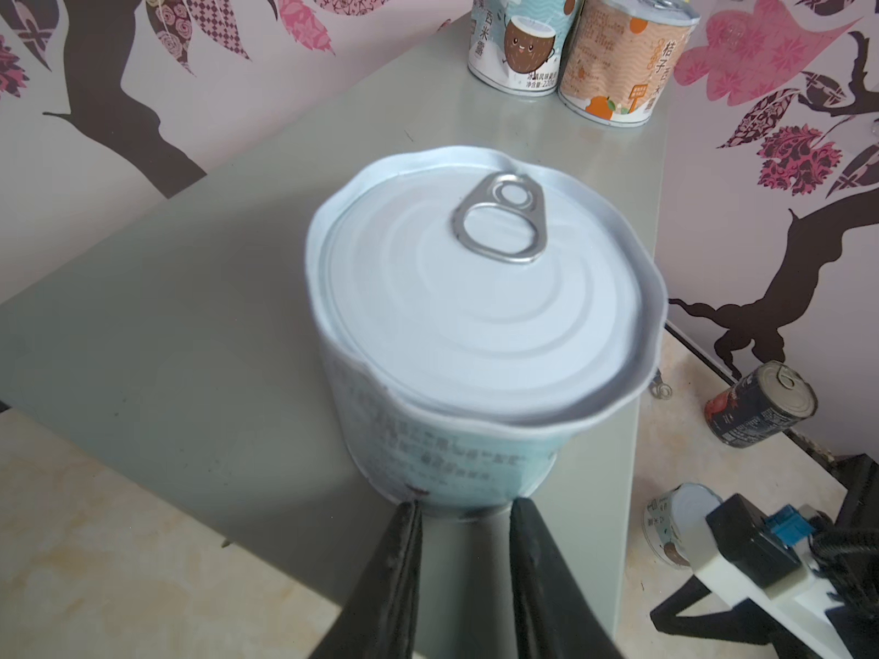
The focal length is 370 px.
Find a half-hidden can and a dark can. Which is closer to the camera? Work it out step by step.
Half-hidden can: pixel (630, 35), depth: about 23.2 cm
Dark can: pixel (769, 399), depth: about 45.9 cm
Compare the depths: 23.2 < 45.9
Closer: half-hidden can
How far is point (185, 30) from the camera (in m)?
0.357
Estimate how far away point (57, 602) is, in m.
0.333
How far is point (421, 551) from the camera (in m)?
0.096
